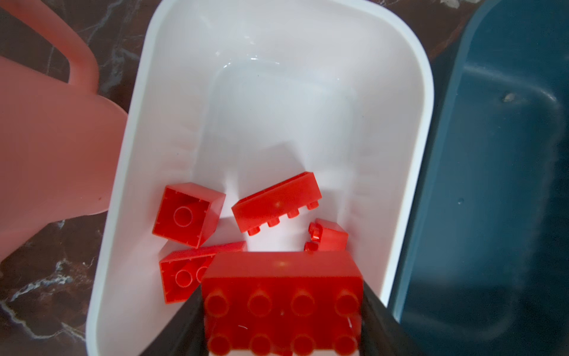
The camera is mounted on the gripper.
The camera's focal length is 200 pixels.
Query: How far is the red lego from where the picture was taken, in mm?
Result: 75 millimetres.
